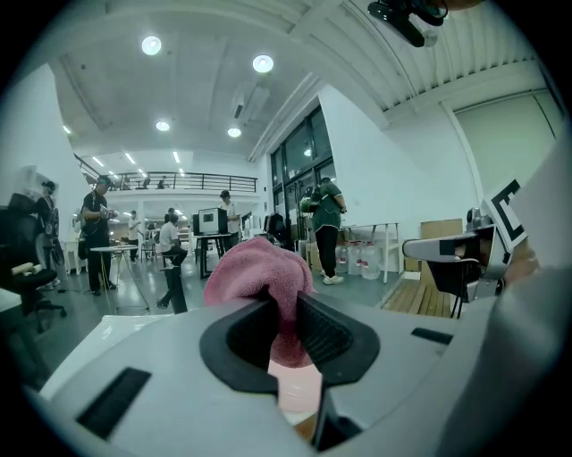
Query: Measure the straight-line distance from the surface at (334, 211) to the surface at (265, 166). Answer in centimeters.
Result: My estimate is 521.3 centimeters.
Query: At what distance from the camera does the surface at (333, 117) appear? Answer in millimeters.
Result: It's about 2719 millimeters away.
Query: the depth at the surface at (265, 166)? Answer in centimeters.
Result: 604.0 centimeters or so.
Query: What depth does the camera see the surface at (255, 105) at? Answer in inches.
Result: It's 156.7 inches away.
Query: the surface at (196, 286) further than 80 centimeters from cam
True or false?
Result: True.
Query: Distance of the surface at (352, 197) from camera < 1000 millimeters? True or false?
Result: False.
